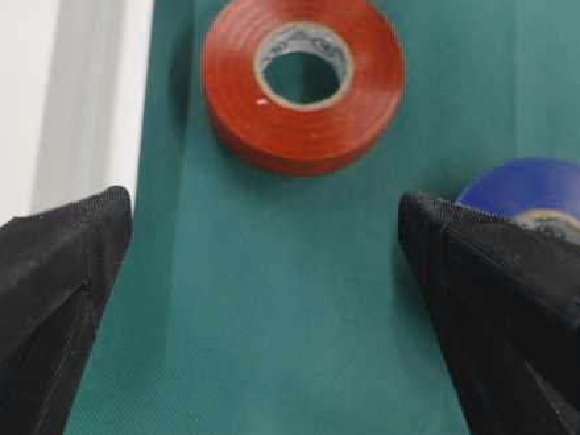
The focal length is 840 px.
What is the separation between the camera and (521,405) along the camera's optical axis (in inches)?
4.84

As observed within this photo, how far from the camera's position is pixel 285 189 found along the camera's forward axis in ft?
1.019

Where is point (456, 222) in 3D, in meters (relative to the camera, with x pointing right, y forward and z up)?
(0.028, 0.141, -0.001)

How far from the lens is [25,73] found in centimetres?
31.3

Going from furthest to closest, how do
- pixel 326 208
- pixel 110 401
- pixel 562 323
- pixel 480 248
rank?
pixel 326 208 → pixel 110 401 → pixel 480 248 → pixel 562 323

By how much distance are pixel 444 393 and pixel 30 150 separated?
0.171 meters

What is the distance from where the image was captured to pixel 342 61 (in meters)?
0.314

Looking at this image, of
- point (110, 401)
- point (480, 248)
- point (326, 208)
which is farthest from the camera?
point (326, 208)

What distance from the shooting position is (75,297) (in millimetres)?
141

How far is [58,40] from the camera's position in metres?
0.319

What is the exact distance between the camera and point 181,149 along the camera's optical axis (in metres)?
0.311

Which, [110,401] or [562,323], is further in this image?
[110,401]

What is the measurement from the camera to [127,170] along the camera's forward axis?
26.5 cm

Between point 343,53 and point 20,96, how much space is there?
0.122 meters

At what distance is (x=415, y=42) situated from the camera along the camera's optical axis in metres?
0.334

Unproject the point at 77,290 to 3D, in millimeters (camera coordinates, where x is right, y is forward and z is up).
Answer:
(-36, 140, -12)

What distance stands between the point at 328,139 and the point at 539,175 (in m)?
0.076

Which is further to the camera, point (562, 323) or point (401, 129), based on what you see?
point (401, 129)

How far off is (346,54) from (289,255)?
7.7cm

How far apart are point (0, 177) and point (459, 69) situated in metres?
0.181

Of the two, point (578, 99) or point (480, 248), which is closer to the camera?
point (480, 248)

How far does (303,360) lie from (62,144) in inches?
4.64

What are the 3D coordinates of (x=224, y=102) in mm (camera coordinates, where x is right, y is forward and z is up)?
(-23, 298, 41)
